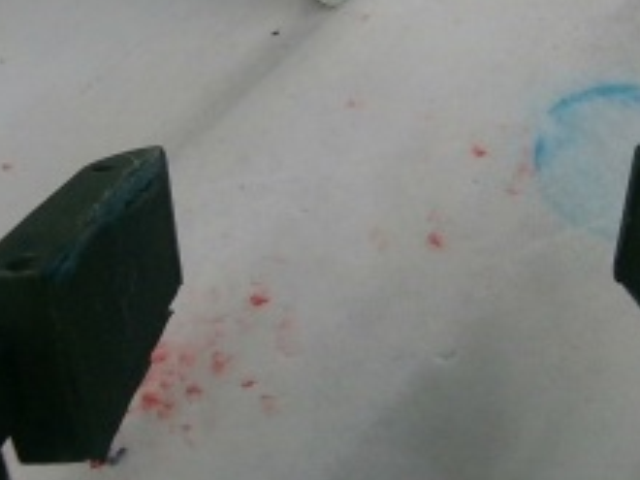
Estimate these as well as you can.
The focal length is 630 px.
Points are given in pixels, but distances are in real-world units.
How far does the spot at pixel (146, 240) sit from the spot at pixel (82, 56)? Around 15.1 cm.
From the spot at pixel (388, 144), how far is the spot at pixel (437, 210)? Around 2.7 cm.
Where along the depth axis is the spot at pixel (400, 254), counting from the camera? Around 15.7 cm.
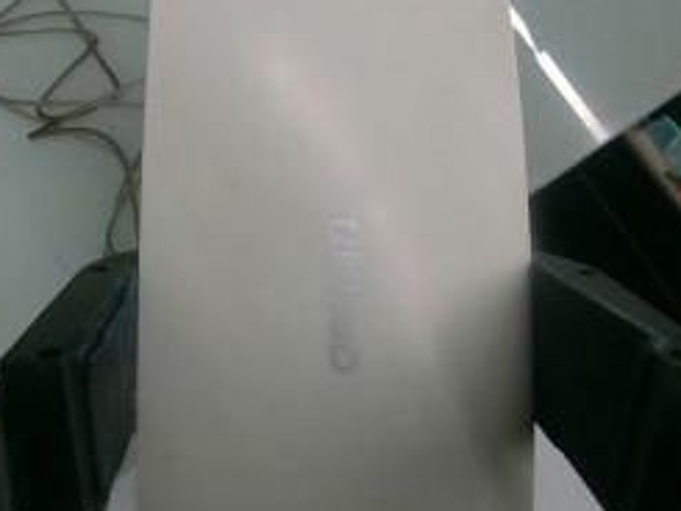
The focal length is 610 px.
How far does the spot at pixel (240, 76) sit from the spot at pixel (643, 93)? Around 9.9 cm.
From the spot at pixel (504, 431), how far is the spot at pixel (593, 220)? Around 149.3 cm.
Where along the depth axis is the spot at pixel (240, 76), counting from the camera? Around 8.9 cm.
